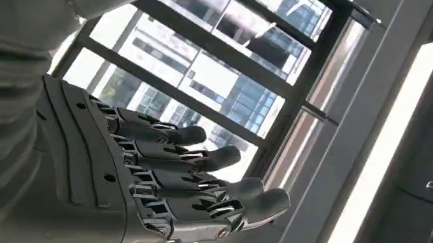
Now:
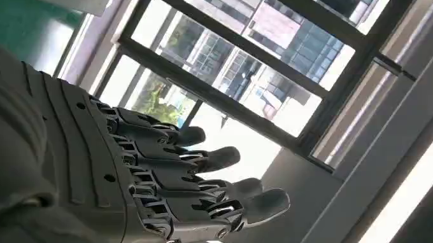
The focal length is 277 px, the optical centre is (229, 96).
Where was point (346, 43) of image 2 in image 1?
[277, 93]
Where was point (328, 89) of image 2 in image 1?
[264, 137]
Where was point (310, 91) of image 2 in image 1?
[247, 141]
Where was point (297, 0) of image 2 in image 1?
[231, 53]
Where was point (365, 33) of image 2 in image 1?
[292, 84]
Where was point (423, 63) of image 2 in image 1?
[343, 109]
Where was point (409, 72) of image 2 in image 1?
[332, 118]
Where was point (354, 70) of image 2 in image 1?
[286, 118]
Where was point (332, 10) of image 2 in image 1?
[266, 62]
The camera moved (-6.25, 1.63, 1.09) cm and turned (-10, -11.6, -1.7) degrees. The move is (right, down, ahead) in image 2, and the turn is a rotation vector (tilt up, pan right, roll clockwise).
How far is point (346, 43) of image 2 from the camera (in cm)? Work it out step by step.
In image 1: (277, 93)
Lens distortion: small
Corrected for the turn = (277, 93) rotated by (10, 11.6, 1.7) degrees = (340, 45)
Parallax in x = 340 - 346 = -6 px, too small to triangulate
Estimated depth: about 274.4 cm
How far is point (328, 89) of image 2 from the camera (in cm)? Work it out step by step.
In image 1: (264, 137)
Lens distortion: small
Corrected for the turn = (264, 137) rotated by (10, 11.6, 1.7) degrees = (322, 91)
Parallax in x = 322 - 328 = -6 px, too small to triangulate
Estimated depth: about 277.7 cm
